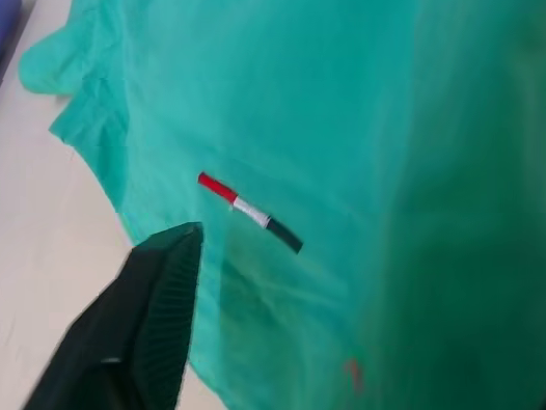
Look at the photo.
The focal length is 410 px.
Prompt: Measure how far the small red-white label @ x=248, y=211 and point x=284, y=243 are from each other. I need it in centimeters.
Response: 1.4 cm.

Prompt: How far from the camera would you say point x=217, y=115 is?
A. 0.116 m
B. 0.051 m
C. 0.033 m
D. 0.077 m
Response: A. 0.116 m

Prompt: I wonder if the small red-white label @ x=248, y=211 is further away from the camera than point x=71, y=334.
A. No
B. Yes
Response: B. Yes

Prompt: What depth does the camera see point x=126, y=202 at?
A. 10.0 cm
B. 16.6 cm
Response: B. 16.6 cm

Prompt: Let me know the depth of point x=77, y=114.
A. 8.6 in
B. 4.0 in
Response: A. 8.6 in

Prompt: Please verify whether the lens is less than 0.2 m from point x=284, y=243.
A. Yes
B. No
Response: A. Yes

